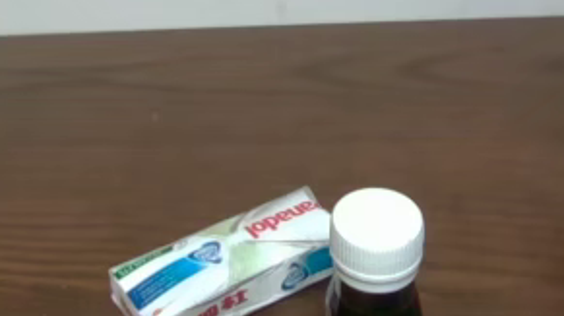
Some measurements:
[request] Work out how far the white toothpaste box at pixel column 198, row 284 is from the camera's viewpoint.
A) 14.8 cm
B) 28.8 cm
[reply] B) 28.8 cm
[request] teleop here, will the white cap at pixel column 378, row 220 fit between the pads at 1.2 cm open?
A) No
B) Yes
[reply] A) No
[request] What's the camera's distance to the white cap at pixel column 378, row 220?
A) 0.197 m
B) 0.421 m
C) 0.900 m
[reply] A) 0.197 m
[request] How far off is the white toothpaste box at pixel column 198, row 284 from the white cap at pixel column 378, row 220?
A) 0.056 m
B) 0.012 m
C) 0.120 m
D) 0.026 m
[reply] C) 0.120 m
